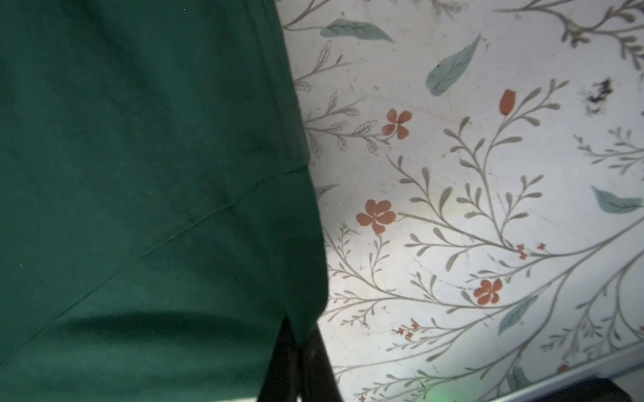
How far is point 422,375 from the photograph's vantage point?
166mm

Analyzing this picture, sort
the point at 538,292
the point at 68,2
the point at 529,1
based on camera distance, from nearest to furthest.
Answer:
1. the point at 68,2
2. the point at 529,1
3. the point at 538,292

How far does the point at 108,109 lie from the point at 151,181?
0.110 feet

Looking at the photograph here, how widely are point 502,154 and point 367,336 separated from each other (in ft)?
0.40

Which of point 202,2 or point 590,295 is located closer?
point 202,2

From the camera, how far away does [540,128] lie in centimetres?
13.4

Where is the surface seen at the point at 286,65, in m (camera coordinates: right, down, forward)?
(-0.018, -0.062, 0.119)

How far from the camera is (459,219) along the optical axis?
0.470 ft

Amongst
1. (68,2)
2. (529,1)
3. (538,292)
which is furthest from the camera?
(538,292)

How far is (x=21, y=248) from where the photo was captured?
106mm

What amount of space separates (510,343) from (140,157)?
222mm

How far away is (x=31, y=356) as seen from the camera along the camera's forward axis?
0.383ft

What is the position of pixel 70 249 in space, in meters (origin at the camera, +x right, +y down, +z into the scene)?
(-0.117, 0.021, 0.108)

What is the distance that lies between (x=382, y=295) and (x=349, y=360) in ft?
0.15

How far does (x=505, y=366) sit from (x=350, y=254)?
0.385 feet

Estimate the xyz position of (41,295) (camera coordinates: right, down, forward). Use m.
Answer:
(-0.134, 0.043, 0.111)

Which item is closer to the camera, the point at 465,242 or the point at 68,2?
the point at 68,2

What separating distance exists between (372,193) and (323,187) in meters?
0.03

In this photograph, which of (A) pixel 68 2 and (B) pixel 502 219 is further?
(B) pixel 502 219

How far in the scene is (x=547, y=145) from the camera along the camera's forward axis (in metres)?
0.14

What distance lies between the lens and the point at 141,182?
10.6 cm

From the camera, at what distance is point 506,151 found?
136 mm

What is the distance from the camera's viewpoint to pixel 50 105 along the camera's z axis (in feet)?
0.32
